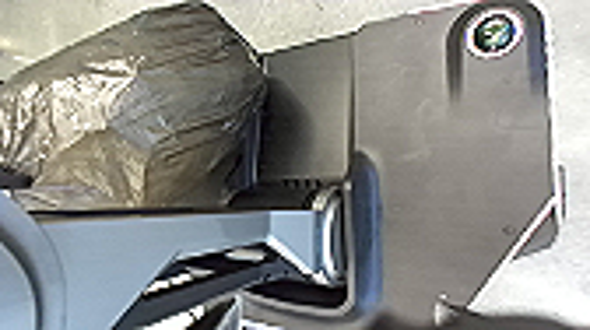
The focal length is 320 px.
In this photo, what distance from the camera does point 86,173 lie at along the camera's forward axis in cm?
33.6

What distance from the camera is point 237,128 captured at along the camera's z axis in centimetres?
42.7

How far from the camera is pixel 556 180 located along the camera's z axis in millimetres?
338

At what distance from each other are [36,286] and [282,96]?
45.8 centimetres

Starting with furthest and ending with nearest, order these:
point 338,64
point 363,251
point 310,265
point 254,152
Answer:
point 254,152, point 338,64, point 363,251, point 310,265

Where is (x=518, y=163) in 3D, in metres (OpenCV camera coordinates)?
(0.252, -0.002, 0.356)

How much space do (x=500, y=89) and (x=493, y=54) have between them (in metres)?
0.042

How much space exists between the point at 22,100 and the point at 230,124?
22.5 centimetres

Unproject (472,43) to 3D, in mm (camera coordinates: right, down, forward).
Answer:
(212, -144, 376)

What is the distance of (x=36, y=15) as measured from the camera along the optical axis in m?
1.355

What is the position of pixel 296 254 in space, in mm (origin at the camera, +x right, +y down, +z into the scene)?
(3, 101, 358)

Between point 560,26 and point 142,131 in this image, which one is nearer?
point 142,131

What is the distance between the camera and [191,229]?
8.77 inches

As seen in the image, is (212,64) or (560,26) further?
(560,26)

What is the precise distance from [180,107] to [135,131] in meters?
0.055

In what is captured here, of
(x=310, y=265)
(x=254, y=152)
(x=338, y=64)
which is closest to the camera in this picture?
(x=310, y=265)

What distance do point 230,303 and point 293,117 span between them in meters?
0.448

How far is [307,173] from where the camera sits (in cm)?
50.6

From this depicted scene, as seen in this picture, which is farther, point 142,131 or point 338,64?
point 338,64

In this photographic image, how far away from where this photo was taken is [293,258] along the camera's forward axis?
355mm

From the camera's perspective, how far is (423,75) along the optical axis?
0.406 meters

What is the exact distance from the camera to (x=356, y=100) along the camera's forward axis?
0.443m

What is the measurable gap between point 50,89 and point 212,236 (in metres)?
0.258
